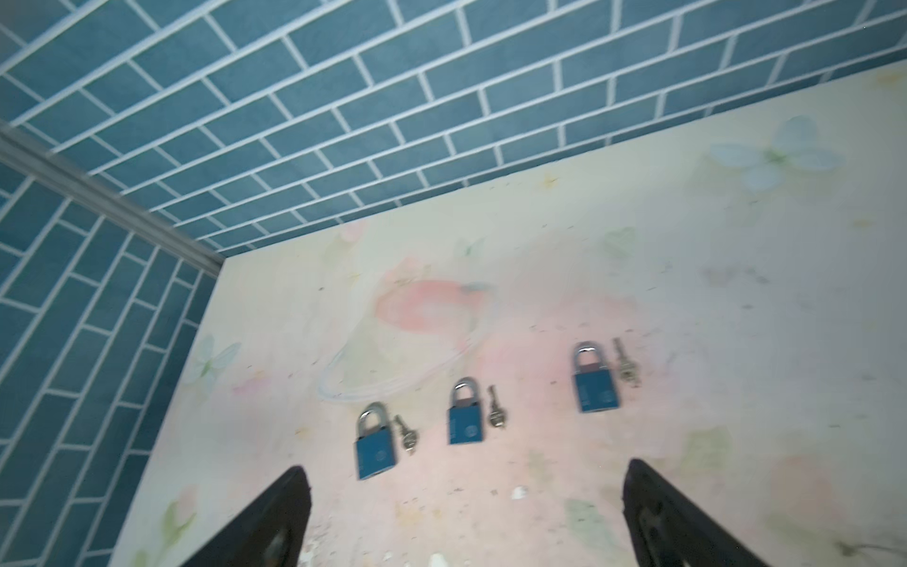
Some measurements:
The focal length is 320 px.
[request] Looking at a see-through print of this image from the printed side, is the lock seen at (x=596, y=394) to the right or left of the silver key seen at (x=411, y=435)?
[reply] right
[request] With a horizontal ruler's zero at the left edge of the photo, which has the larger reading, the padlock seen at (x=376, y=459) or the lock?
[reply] the lock
